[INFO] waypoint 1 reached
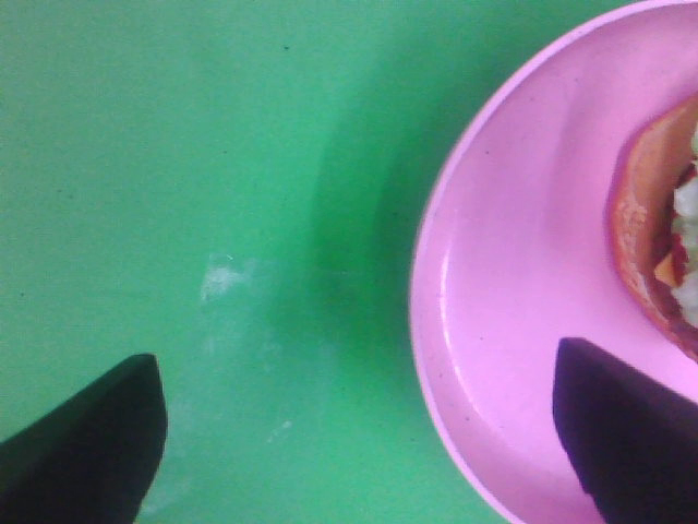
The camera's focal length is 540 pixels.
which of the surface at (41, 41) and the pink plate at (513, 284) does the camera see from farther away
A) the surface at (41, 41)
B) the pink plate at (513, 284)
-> B
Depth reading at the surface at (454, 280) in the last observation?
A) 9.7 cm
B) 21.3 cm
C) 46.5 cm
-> B
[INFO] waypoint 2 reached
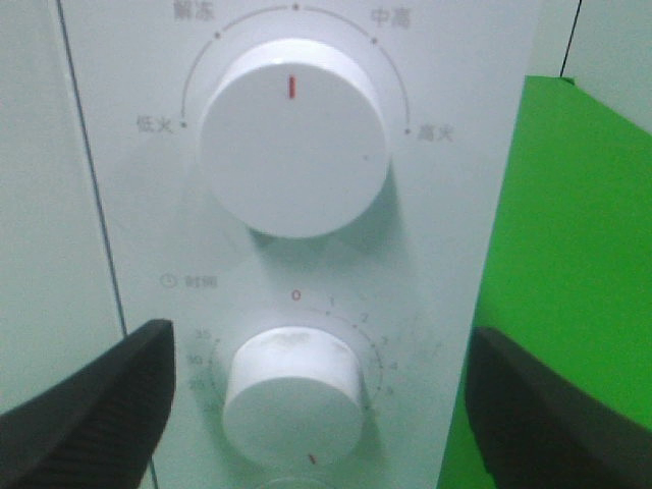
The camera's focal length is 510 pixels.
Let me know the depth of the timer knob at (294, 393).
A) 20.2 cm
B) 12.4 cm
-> B
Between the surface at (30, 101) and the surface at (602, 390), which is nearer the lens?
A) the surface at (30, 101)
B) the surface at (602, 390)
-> A
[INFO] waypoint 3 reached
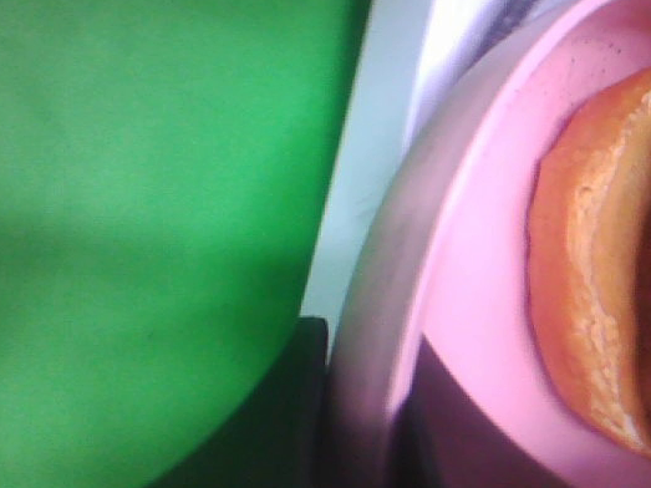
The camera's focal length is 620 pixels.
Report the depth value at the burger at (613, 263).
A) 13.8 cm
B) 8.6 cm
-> A
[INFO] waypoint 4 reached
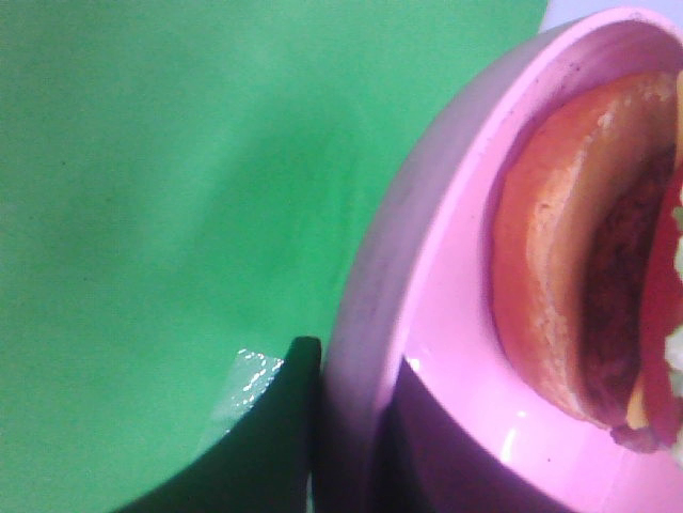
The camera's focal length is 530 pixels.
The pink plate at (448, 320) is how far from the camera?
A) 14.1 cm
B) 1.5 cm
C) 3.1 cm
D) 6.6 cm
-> A
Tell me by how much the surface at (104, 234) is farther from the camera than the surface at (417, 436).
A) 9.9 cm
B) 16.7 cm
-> B
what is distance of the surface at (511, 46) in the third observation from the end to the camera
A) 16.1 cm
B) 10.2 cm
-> B
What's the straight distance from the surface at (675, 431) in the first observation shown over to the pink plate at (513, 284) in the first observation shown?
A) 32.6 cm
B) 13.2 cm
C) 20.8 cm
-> B
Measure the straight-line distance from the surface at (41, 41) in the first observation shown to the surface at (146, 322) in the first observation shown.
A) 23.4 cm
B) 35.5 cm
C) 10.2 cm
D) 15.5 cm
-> C
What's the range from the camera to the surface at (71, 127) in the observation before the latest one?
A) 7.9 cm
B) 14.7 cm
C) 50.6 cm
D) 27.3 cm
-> B
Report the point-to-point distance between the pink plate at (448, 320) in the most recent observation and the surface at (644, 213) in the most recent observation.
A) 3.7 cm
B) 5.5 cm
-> B
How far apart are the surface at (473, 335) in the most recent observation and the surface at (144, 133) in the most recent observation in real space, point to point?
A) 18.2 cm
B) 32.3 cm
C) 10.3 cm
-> A
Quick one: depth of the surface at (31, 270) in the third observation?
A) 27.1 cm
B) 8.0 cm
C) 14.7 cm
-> C
